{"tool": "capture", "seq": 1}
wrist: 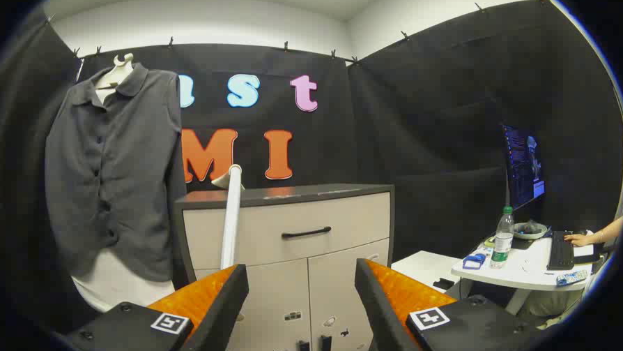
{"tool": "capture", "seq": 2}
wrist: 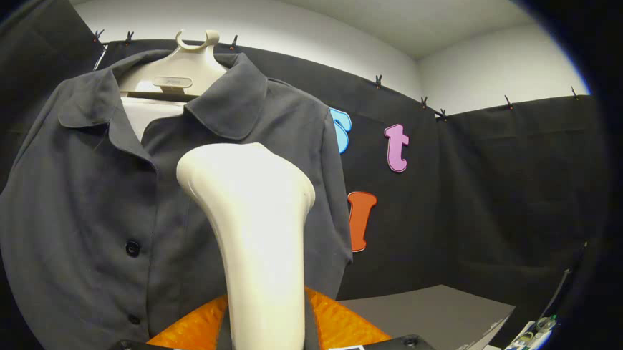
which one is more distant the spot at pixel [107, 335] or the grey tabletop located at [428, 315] grey tabletop located at [428, 315]
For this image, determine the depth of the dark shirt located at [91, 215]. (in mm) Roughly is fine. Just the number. 159
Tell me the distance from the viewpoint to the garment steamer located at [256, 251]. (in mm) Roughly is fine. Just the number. 102
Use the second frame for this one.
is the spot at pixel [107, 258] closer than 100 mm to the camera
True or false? false
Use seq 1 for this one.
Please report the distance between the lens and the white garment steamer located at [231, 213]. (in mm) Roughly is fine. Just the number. 422
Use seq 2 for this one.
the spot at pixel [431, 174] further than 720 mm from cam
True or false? true
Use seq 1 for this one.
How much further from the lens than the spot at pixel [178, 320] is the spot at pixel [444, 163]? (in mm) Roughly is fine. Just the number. 1083
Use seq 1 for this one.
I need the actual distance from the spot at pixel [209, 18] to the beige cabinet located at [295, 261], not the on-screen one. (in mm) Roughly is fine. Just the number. 2576
